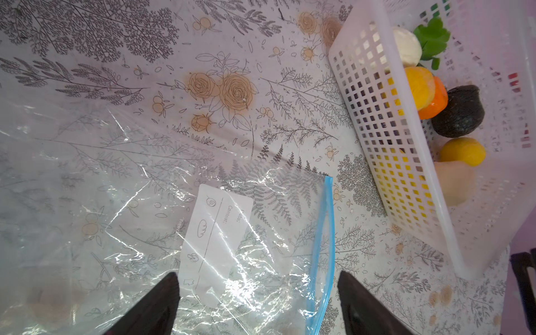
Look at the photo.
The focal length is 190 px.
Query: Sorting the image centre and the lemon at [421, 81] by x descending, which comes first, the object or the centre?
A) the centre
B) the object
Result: B)
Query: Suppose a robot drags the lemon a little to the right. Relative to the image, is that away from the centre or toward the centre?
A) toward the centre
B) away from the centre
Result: B)
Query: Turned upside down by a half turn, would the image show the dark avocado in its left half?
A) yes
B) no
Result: A)
